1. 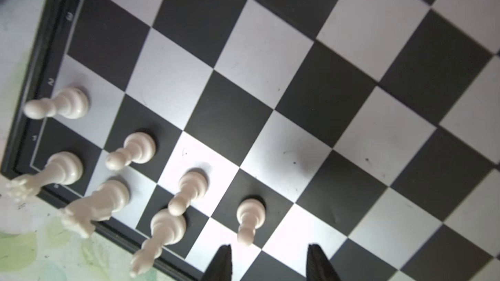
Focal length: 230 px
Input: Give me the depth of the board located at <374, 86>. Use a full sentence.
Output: The range from the camera to the board located at <374, 86> is 11.0 cm.
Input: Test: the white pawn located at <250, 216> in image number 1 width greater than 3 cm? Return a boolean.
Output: false
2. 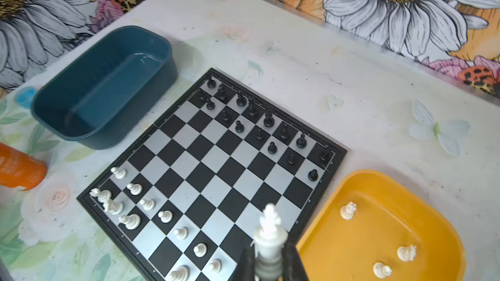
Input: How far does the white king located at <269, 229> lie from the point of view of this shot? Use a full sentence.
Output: The white king located at <269, 229> is at a depth of 8.4 cm.
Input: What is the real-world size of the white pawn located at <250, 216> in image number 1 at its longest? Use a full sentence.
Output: The span of the white pawn located at <250, 216> in image number 1 along its longest direction is 2.3 cm.
